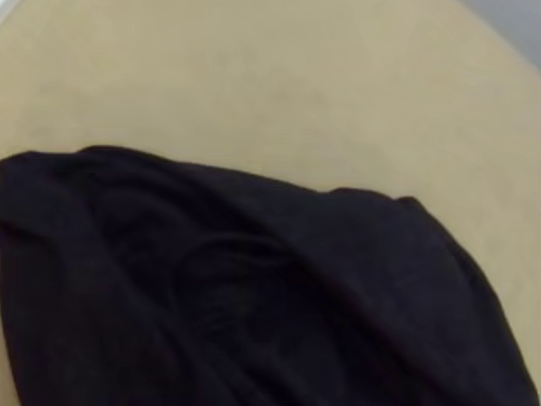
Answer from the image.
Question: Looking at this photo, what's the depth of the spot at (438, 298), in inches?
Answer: 11

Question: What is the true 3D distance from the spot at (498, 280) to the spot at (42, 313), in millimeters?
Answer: 280

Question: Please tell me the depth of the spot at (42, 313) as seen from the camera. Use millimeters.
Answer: 188

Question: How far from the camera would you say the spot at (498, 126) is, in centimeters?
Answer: 42

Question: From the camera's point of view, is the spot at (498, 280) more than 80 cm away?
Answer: No

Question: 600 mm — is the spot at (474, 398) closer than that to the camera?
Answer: Yes

